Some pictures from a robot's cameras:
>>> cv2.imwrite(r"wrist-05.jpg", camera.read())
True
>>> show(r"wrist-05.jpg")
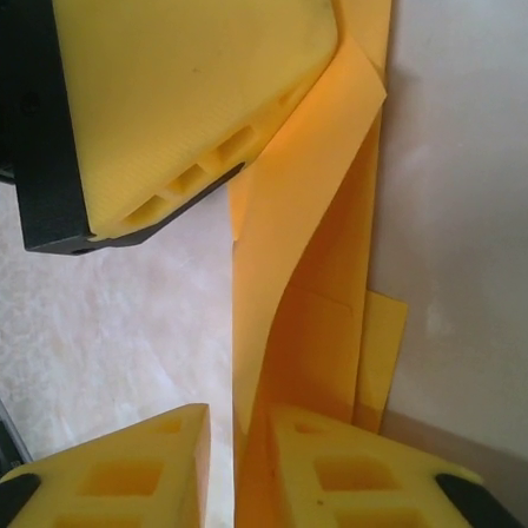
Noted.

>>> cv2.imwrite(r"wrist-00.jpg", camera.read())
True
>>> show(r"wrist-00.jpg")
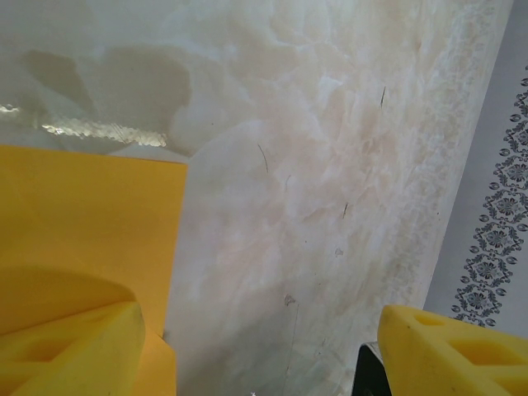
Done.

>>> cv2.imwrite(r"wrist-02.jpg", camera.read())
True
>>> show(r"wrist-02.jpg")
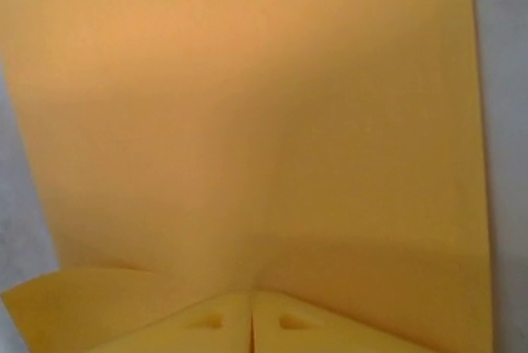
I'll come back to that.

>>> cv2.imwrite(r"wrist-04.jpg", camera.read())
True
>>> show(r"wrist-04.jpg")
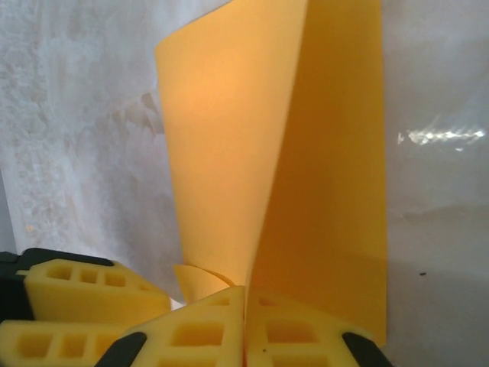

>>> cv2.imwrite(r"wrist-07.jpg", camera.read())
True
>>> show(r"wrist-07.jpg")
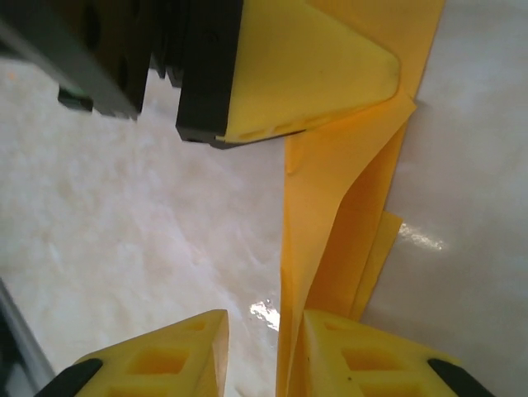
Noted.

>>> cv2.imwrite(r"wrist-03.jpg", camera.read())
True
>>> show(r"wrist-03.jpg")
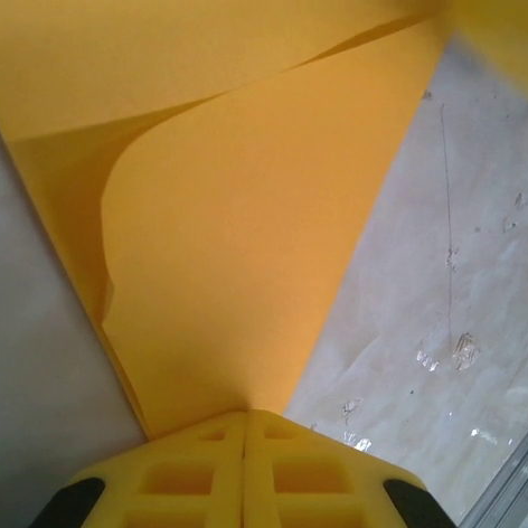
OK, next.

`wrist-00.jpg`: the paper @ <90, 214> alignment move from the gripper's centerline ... Left: 1.6 inches / up: 1.4 inches
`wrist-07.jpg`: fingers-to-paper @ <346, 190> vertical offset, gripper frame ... Up: 1.1 inches
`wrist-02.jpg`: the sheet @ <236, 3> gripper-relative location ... Left: 0.1 inches / up: 1.9 inches / forward: 0.4 inches
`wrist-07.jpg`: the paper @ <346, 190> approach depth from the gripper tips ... 1.4 inches
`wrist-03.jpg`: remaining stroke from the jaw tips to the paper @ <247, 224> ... 0.3 inches
